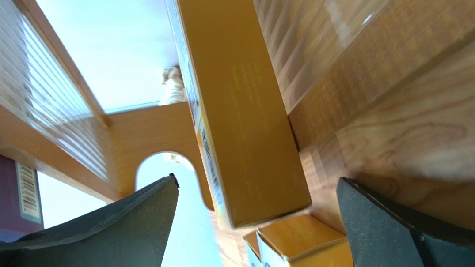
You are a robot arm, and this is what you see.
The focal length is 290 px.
The horizontal offset in the image from the tool tip to the purple carton located at [10, 201] is 120 millimetres left.
The purple carton located at [10, 201] sits 137 millimetres from the camera.
